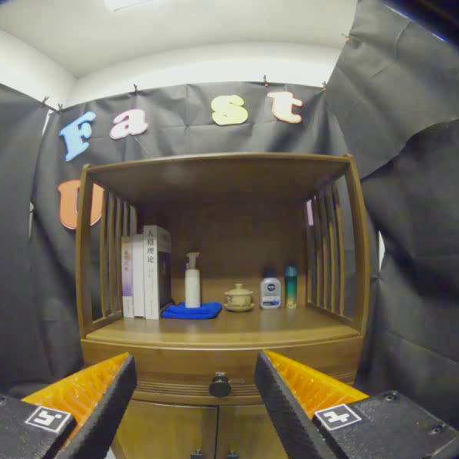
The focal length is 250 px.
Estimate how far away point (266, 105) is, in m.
1.221
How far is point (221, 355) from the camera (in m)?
0.393
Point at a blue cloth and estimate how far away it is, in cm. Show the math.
Location: (178, 312)
Endpoints: (164, 310), (219, 310)
Size in the image = 219 − 164 = 55 px
Physical size ≈ 14.4 cm
Depth = focal length × physical size ÷ size in the image = 250 × 14.4 ÷ 55 = 65.5 cm
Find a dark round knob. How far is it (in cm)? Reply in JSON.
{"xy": [219, 389], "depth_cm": 36.3}
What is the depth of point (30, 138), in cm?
105.0
